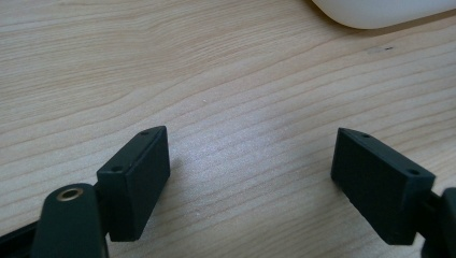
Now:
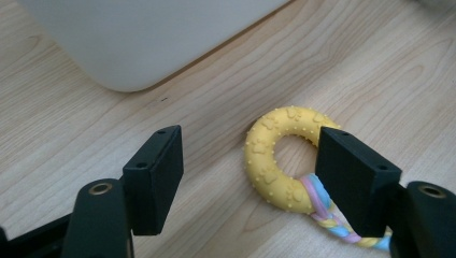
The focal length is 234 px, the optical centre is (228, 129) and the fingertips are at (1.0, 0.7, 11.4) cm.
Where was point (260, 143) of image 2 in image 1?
out of view
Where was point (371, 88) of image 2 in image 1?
out of view
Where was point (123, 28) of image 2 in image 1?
out of view
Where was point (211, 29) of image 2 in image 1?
out of view
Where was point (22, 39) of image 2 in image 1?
out of view
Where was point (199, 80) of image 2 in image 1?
[433, 39]
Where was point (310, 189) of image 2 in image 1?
out of view
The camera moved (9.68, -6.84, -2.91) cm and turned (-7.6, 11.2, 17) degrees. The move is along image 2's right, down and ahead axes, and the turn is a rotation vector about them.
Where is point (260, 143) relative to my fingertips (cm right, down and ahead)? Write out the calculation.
Match in image 1: out of view, so can't triangulate
Estimated depth ≈ 14.4 cm
Right of the camera = (x - centre x) · depth / focal length = (260 - 228) · 14.4 / 234 = 2.0 cm
Down from the camera = (y - centre y) · depth / focal length = (143 - 129) · 14.4 / 234 = 0.9 cm
From the fingertips = (right, down, depth) - fingertips = (2.0, 0.9, 14.4) - (1.0, 0.7, 11.4) = (1.0, 0.2, 3.0) cm
Between the fingers? no
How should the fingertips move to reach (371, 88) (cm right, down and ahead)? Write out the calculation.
Match in image 1: out of view, so can't triangulate
Estimated depth ≈ 18.8 cm
Right of the camera = (x - centre x) · depth / focal length = (371 - 228) · 18.8 / 234 = 11.5 cm
Down from the camera = (y - centre y) · depth / focal length = (88 - 129) · 18.8 / 234 = -3.3 cm
From the fingertips = (right, down, depth) - fingertips = (11.5, -3.3, 18.8) - (1.0, 0.7, 11.4) = (10.5, -4.0, 7.4) cm
Between the fingers? no
